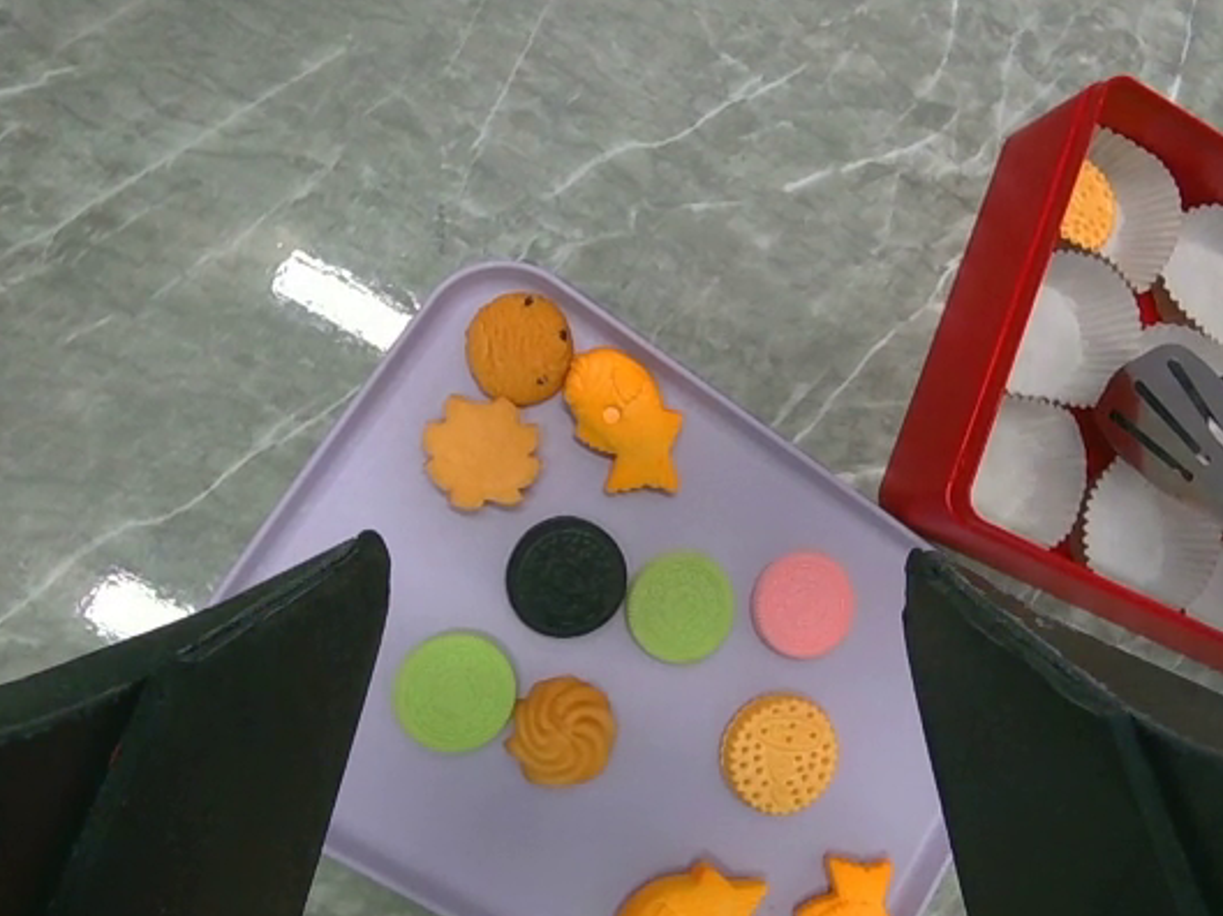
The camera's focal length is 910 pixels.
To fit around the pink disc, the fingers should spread 4.5cm.
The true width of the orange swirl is 3.8cm.
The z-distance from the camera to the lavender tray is 34.5cm.
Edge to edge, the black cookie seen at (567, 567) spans 4.5cm.
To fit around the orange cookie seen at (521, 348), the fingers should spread 3.9cm.
